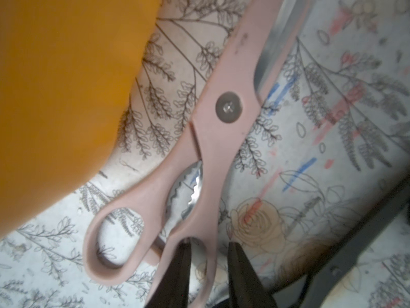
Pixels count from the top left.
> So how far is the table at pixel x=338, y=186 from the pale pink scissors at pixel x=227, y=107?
Somewhere around 6.7 cm.
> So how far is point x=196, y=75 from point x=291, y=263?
Somewhere around 10.5 cm.
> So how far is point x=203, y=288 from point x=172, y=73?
Somewhere around 10.6 cm.
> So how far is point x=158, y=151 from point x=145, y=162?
Somewhere around 0.9 cm.
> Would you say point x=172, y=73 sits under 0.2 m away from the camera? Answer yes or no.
yes
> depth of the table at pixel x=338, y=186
It's about 8.3 cm away.
